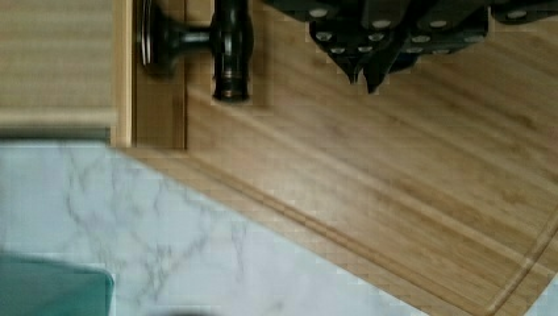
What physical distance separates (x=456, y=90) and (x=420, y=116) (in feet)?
0.11

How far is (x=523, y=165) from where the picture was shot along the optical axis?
12.03 inches

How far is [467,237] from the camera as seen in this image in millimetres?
308

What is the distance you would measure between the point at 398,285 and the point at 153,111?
0.727 feet

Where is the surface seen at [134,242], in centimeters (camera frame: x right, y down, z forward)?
(-13.0, 7.7, 35.3)

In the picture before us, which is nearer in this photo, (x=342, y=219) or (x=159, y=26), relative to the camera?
(x=159, y=26)

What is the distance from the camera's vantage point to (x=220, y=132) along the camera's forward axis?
329 millimetres

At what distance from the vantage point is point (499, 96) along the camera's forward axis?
12.21 inches

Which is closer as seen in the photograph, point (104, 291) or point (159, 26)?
point (159, 26)

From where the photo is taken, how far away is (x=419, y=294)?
1.026ft

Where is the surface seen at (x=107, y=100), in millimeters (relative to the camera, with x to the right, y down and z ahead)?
(-139, -41, 318)

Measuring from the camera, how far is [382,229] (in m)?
0.32

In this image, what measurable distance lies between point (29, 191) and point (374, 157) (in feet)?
0.99

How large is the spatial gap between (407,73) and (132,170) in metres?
0.24

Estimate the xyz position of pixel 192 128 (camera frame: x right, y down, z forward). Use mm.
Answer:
(-75, -21, 331)

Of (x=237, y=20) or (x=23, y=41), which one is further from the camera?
(x=23, y=41)

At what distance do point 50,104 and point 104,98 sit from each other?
45 mm

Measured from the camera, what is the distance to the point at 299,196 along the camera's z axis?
12.75 inches

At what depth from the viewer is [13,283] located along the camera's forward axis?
0.30m

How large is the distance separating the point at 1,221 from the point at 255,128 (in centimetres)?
24.8

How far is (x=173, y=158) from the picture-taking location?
0.33 metres
